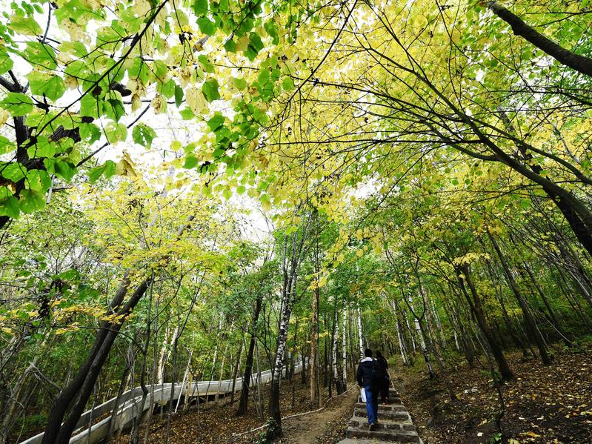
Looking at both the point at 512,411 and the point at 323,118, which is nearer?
the point at 323,118

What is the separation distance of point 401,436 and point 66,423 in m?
7.59

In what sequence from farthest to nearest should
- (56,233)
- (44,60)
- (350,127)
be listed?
(56,233), (350,127), (44,60)

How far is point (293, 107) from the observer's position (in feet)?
9.32

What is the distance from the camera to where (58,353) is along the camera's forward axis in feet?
28.7

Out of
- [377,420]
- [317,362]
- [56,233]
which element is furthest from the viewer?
[317,362]

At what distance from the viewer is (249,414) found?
1104cm

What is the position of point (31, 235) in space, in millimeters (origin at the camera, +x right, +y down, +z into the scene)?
(-7832, 392, 7175)

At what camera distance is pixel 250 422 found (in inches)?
380

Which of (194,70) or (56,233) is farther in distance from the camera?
(56,233)

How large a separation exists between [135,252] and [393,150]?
5.40 meters

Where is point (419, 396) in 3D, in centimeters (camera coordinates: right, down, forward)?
(446, 632, 915)

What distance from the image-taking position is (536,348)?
10953 millimetres

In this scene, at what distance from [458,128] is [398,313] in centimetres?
1386

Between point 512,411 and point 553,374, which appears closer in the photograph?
point 512,411

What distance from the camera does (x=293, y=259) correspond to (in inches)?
309

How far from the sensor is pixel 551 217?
701cm

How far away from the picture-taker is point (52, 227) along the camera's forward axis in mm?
7512

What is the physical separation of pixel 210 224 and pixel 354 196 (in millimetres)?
5256

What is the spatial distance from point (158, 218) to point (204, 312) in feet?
20.5

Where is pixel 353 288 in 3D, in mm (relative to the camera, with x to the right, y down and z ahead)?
(1939, 2251, 8493)

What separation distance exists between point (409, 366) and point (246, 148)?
20.5 metres

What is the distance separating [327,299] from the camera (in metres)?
12.7
